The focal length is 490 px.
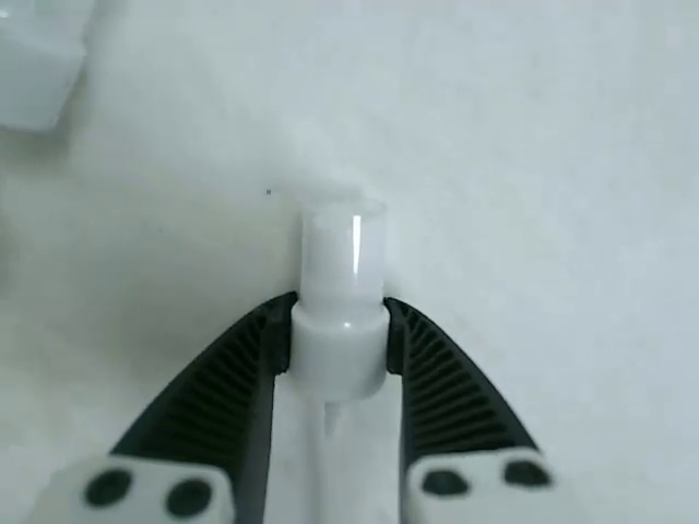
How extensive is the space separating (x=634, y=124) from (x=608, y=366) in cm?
7.0

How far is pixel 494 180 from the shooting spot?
0.427 ft

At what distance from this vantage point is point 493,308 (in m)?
0.14

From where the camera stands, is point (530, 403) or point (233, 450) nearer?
point (233, 450)

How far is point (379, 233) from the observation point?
12.0 cm

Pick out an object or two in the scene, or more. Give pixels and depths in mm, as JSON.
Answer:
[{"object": "white block", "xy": [38, 66], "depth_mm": 104}]

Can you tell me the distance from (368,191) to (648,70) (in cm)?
7.5

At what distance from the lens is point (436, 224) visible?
134mm

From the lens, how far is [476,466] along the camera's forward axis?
80 mm

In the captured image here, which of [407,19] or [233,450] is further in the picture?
[407,19]

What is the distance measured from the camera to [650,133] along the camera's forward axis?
12.7cm

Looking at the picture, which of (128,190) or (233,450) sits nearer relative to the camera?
(233,450)

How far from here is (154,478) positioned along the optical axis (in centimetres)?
7.5

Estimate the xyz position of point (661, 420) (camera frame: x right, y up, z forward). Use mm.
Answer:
(94, -49, 154)

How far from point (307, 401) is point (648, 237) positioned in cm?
10.7

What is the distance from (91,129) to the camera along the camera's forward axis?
4.81 inches

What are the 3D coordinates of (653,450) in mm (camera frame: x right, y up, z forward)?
(93, -60, 157)

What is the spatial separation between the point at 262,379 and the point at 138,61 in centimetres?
8.1
